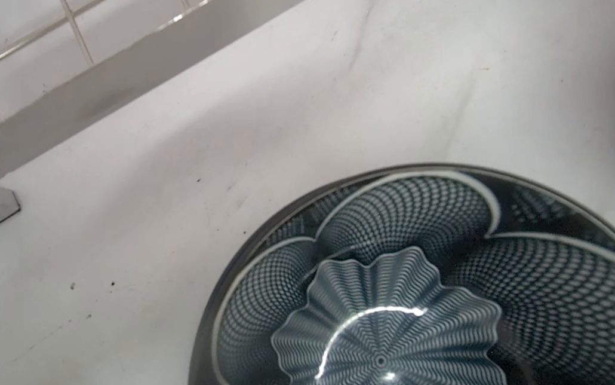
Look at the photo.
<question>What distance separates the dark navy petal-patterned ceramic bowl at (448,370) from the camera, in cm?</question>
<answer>14.3 cm</answer>
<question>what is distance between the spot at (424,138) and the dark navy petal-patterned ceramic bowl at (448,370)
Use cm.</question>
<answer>8.3 cm</answer>
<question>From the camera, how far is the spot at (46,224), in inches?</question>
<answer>6.1 in</answer>
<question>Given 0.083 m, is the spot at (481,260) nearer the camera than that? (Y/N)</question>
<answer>N</answer>
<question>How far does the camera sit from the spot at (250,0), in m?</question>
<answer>0.118 m</answer>
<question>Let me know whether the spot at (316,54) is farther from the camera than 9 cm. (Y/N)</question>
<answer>Y</answer>
